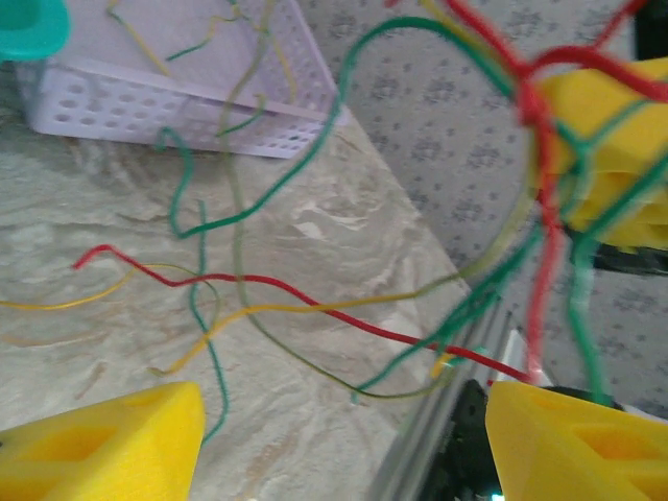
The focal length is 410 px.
- between point (320, 278) and point (328, 449) which is further from camera
- Point (320, 278).
- between point (604, 189) and point (359, 434) which is further from camera
- Point (359, 434).
- between point (647, 63) and point (167, 162) which is further from camera
- Point (167, 162).
- How far is point (359, 434) away from point (647, 63)? Round it.
- 0.32 meters.
- Find the real distance, not the image one, between point (167, 162) and point (320, 278). Round it.
- 0.17 meters.
- What's the distance to point (172, 63) from the camera position? Round it.
- 0.38 meters.
